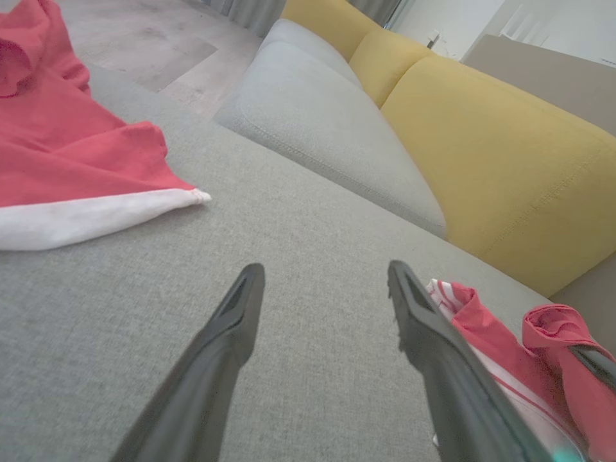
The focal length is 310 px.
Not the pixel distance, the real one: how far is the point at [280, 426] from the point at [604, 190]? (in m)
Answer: Roughly 0.756 metres
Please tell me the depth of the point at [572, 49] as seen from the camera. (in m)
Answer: Roughly 1.293 metres
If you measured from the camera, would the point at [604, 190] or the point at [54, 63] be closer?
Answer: The point at [54, 63]
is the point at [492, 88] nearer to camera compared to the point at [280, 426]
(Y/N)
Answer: N
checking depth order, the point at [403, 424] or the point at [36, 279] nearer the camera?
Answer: The point at [36, 279]
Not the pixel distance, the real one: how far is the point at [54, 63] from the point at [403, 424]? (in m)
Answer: Roughly 0.361 metres
